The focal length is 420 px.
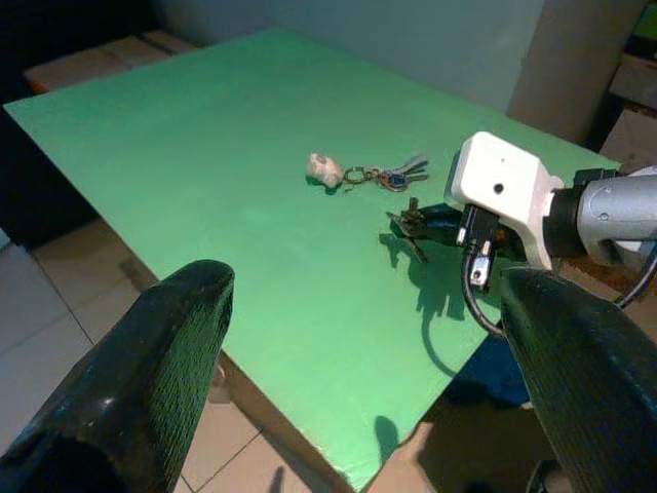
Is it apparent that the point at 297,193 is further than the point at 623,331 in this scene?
Yes

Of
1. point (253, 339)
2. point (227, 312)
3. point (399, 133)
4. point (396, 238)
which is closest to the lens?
point (227, 312)

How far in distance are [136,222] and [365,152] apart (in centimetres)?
25.4

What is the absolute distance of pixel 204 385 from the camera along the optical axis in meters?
0.09

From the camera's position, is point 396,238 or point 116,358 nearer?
point 116,358

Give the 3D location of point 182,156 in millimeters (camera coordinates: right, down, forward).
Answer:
(-167, -102, 460)

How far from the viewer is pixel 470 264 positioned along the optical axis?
0.25 metres

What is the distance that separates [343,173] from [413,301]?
0.516 ft

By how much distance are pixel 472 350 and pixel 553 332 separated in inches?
9.88

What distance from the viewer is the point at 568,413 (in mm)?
73

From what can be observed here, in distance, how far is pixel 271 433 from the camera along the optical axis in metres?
0.80

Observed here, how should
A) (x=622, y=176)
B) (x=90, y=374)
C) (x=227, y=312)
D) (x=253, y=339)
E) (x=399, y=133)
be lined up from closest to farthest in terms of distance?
(x=90, y=374) → (x=227, y=312) → (x=622, y=176) → (x=253, y=339) → (x=399, y=133)

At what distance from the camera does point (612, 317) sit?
0.232ft

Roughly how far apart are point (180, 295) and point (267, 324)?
0.25 metres

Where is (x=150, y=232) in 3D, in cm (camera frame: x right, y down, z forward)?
(-16.8, -1.4, 38.1)

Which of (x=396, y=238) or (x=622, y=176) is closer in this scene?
(x=622, y=176)

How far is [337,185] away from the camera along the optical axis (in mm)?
425

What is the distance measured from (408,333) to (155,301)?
27.0 cm

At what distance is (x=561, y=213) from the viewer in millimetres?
255

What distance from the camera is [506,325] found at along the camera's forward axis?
99 millimetres

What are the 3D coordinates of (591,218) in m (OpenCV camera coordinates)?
(0.153, -0.018, 0.244)

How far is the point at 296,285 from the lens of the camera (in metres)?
0.35

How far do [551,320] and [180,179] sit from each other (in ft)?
1.37
